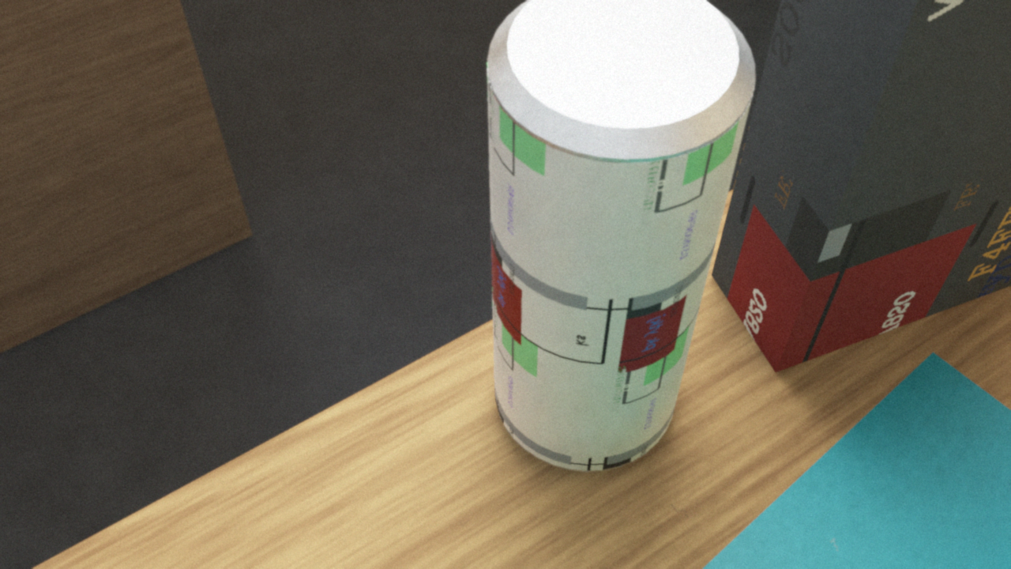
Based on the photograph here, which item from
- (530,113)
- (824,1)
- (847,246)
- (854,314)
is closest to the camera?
(530,113)

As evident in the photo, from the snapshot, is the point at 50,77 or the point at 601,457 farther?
the point at 50,77

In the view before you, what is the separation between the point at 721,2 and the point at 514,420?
169.5 cm

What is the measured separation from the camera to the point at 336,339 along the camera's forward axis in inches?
56.19

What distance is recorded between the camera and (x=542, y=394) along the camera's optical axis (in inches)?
10.50

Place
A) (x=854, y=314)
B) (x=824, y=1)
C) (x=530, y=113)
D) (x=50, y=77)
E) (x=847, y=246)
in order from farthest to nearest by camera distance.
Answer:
(x=50, y=77) → (x=854, y=314) → (x=847, y=246) → (x=824, y=1) → (x=530, y=113)

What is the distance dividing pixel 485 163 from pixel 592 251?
1419mm

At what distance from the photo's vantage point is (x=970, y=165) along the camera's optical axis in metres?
0.27

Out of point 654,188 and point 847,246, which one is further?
point 847,246

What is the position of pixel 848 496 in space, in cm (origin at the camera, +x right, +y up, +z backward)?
(9.6, -5.9, -29.3)

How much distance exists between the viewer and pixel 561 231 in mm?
213

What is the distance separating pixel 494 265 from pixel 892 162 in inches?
3.86

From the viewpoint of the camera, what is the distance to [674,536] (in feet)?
0.94

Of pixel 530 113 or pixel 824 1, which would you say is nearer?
pixel 530 113

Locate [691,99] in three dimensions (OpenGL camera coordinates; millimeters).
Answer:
(35, 34, -196)

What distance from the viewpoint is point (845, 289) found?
29.1cm

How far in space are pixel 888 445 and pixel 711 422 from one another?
51 mm

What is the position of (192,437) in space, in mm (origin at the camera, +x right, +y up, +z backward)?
(-400, -195, -1338)

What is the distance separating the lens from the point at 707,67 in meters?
0.20

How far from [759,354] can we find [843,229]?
0.07 metres

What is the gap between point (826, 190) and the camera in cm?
25.8

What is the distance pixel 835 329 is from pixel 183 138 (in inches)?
45.80

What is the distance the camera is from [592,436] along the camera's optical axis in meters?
0.28
